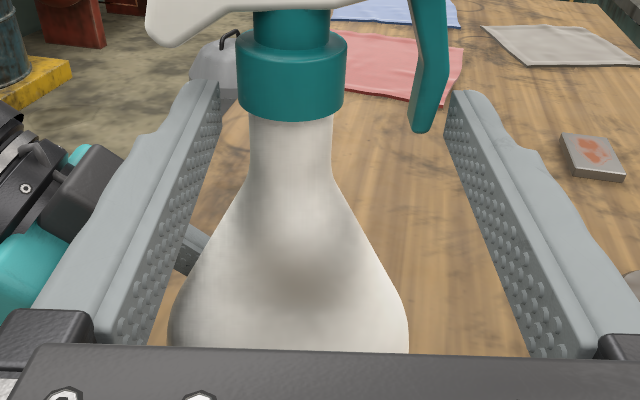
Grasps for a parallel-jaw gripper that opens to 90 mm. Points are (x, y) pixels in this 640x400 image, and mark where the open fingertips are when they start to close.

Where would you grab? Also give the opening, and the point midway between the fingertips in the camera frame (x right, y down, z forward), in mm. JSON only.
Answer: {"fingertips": [[554, 154], [625, 163]], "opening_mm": 73, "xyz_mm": [293, -44, 552]}

